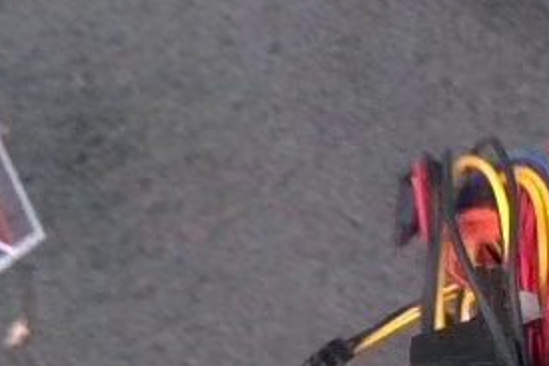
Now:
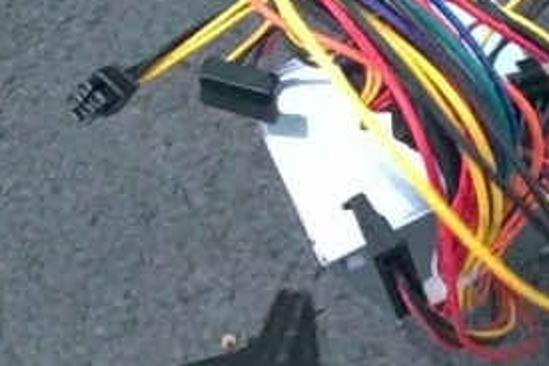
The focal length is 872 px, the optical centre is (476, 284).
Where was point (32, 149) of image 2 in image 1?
[230, 291]
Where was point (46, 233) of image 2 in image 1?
[240, 363]
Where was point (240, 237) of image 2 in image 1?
out of view
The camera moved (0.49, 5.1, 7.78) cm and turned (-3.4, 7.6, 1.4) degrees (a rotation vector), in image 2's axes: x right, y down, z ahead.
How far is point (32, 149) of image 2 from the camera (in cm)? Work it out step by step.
Match in image 1: (230, 291)
Lens distortion: small
Without the rotation = (230, 291) rotated by (3.4, -7.6, -1.4) degrees = (99, 246)
Shift in y = 246 − 149 = 97 px
Pixels from centre = 246 − 284 = -38 px
Depth = (focal length × move down − pixels from centre × move ahead) ÷ shift = (872 × 5.1 − (-38) × 7.78) ÷ 97 = (4447.2 − (-295.64)) ÷ 97 = 4742.84 ÷ 97 = 48.9 cm
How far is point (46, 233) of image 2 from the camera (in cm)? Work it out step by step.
Match in image 1: (240, 363)
Lens distortion: small
Without the rotation = (240, 363) rotated by (3.4, -7.6, -1.4) degrees = (113, 321)
Shift in y = 321 − 233 = 88 px
Pixels from centre = 321 − 284 = 37 px
Depth = (focal length × move down − pixels from centre × move ahead) ÷ shift = (872 × 5.1 − 37 × 7.78) ÷ 88 = (4447.2 − 287.86) ÷ 88 = 4159.34 ÷ 88 = 47.3 cm
